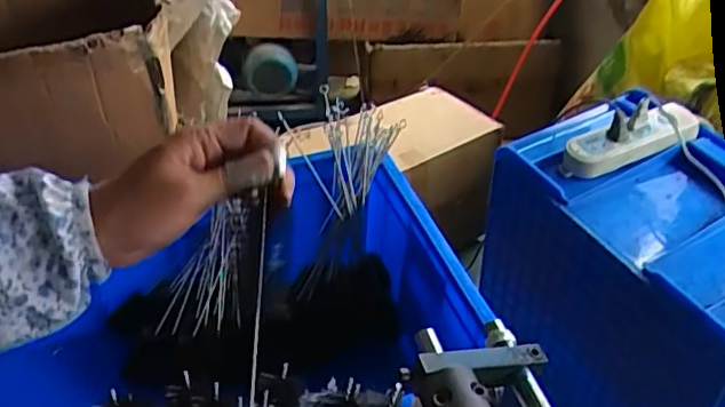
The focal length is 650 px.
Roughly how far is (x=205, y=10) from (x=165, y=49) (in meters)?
0.49

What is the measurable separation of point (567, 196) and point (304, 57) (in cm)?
143.6

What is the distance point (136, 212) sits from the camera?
1.119ft

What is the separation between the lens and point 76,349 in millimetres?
892

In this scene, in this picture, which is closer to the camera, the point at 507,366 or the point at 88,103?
the point at 507,366

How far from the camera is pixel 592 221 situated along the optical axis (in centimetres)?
78.3

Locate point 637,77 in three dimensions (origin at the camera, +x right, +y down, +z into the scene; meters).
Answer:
(0.528, -0.243, 1.258)

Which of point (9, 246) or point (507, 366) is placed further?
point (507, 366)

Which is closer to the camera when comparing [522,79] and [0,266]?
[0,266]

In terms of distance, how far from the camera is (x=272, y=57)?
1899 mm

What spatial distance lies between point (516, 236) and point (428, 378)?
58.5 cm

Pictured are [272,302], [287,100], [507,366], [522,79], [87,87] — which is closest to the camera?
[507,366]

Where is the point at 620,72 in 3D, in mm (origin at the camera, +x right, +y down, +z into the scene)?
(536, -272, 1362)

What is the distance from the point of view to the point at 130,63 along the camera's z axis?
1.01 metres

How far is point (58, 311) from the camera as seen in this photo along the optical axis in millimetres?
335

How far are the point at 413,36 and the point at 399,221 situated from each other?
4.262 ft

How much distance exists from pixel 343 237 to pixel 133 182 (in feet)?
2.00

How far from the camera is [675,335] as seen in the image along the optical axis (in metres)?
0.73

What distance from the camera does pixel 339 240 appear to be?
936mm

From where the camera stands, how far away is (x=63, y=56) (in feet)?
3.12

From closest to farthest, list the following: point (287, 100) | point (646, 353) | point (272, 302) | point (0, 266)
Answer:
1. point (0, 266)
2. point (646, 353)
3. point (272, 302)
4. point (287, 100)

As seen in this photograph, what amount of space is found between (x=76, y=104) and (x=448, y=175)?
2.488 ft

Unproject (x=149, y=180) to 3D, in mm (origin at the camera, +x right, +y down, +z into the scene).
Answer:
(-111, -12, 340)
